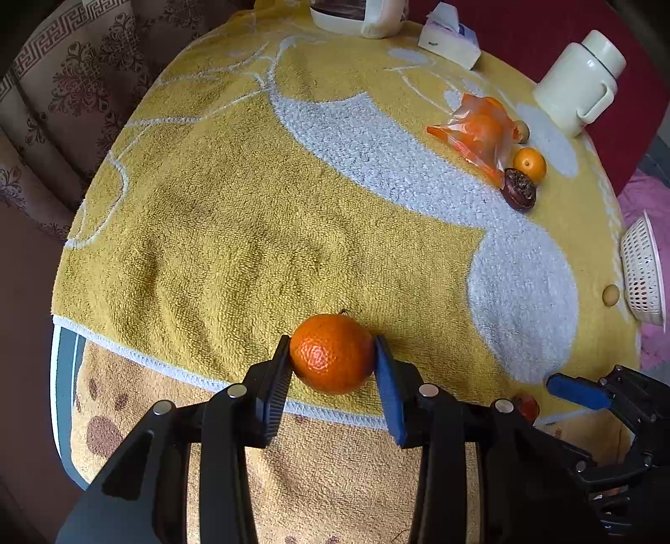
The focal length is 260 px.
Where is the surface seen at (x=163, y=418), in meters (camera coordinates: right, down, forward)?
(-0.054, 0.046, 0.060)

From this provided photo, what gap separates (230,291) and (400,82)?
267 millimetres

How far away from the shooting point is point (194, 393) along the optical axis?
0.121 m

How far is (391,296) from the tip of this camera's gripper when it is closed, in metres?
0.046

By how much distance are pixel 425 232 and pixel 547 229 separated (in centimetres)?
15.2

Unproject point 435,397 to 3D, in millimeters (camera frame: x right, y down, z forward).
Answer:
(34, 41, 74)

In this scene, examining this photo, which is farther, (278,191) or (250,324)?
(278,191)

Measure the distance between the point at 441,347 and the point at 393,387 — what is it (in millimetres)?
74

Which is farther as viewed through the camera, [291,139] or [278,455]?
[291,139]

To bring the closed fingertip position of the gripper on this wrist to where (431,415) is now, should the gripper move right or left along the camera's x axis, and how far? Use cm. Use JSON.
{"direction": "right", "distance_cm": 3.2}

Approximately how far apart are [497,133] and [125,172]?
0.313 meters

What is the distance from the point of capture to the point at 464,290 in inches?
6.18

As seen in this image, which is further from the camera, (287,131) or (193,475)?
(287,131)

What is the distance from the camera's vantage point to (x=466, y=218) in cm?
17.4

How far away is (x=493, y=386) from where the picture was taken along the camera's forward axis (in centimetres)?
13.7

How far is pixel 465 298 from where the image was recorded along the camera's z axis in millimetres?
155

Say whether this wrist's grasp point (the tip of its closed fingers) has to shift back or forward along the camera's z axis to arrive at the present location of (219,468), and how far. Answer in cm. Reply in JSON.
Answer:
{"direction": "back", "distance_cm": 8.4}

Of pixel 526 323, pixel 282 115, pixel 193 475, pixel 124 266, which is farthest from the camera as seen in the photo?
pixel 282 115

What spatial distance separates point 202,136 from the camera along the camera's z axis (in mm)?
169

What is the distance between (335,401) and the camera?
12.8 centimetres

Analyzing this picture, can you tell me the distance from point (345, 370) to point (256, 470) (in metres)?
0.088

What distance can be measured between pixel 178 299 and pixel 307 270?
0.079 metres

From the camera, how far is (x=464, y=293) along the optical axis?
0.156m

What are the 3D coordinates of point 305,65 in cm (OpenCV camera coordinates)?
(-2.8, -22.3, 20.4)

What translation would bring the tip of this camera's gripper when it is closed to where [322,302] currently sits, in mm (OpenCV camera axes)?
(-5, -20, 12)

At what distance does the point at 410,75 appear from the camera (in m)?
0.219

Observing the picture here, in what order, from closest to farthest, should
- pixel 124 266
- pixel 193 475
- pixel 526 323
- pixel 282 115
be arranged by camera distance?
pixel 193 475 < pixel 124 266 < pixel 526 323 < pixel 282 115
